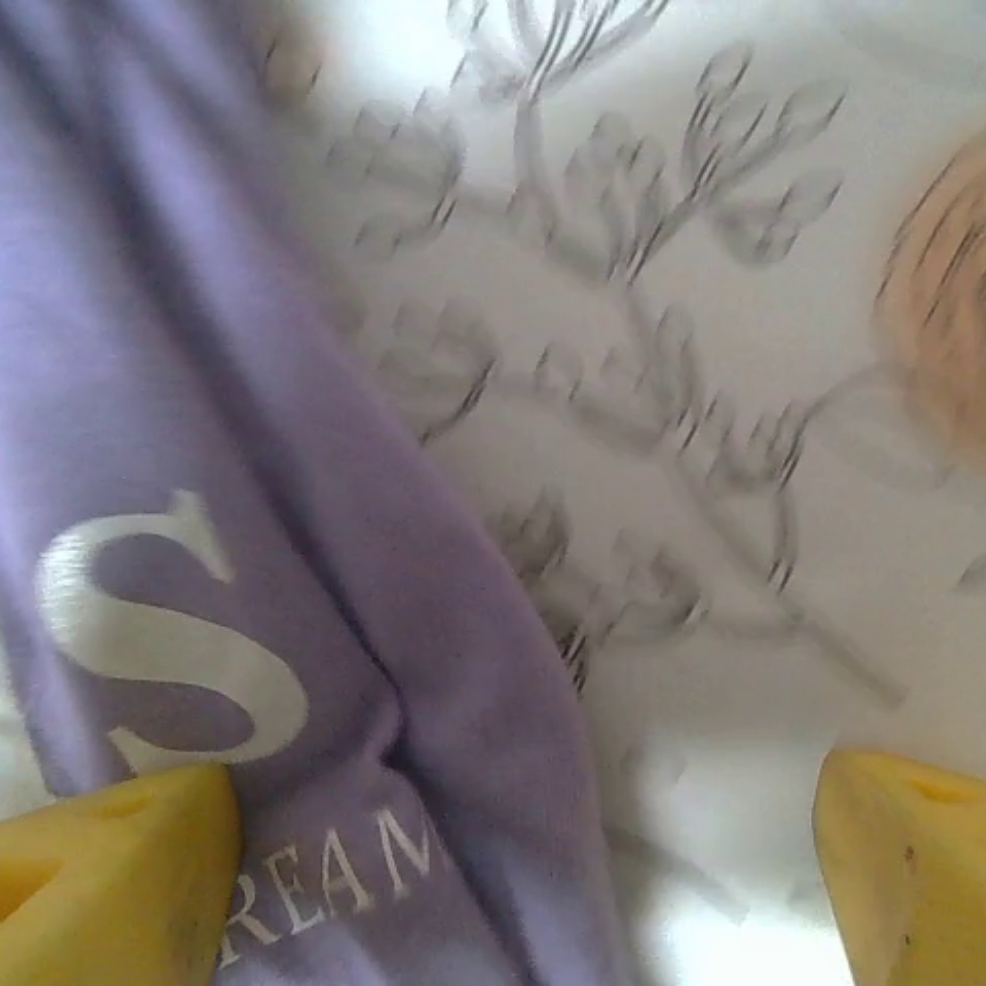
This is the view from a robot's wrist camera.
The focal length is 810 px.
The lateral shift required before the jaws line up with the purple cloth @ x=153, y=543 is 4 cm left.
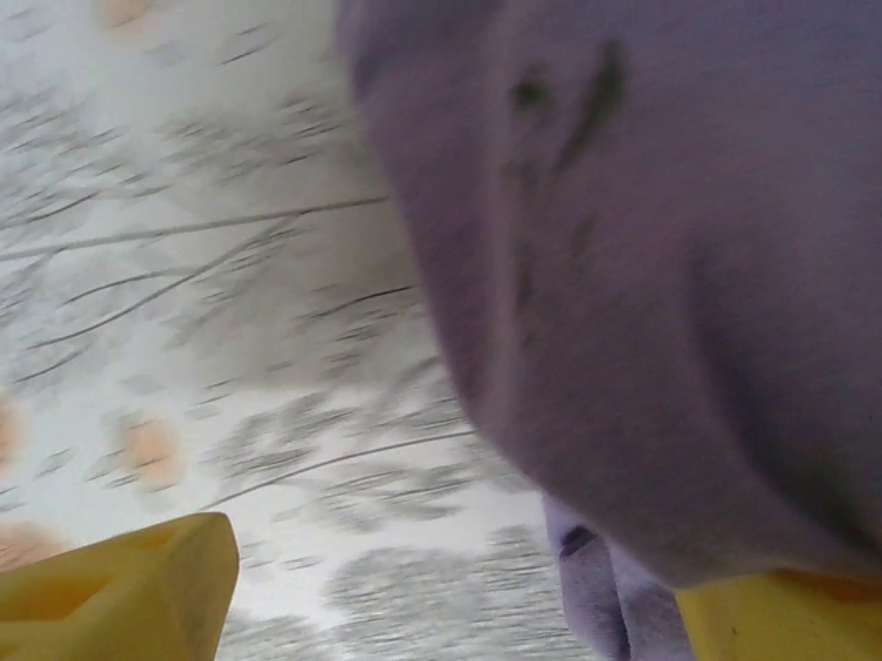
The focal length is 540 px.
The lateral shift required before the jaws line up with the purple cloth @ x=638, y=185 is 4 cm right.
